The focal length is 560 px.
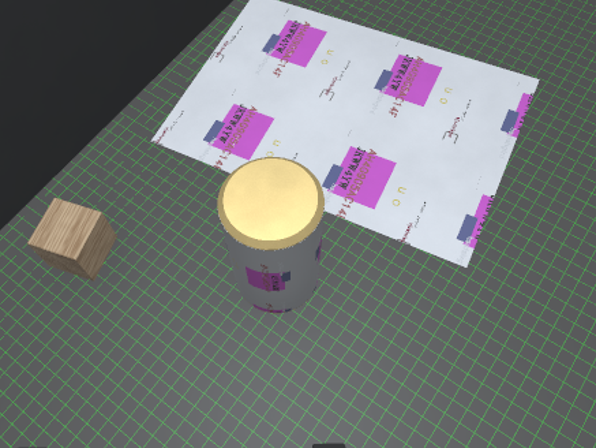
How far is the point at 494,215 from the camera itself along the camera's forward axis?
47.5 cm

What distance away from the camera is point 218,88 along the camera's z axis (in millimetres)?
541

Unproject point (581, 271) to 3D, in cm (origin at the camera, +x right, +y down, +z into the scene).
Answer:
(21.9, 3.7, 45.2)

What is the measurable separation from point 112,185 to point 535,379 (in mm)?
374

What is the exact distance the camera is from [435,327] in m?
0.43

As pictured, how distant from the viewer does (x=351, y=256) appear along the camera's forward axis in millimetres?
458

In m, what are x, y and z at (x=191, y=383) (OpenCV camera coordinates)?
(-0.079, 0.118, 0.408)

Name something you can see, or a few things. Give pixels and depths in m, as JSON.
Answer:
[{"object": "cube", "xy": [72, 238], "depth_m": 0.416}, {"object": "can", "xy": [273, 231], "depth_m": 0.331}]

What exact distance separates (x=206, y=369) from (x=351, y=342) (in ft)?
0.36

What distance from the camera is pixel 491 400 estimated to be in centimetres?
40.5

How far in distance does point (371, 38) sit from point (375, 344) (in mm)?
310

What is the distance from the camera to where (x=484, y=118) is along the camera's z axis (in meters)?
0.52

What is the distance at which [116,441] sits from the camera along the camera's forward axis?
0.39 m

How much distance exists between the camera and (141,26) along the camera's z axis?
36.17 inches
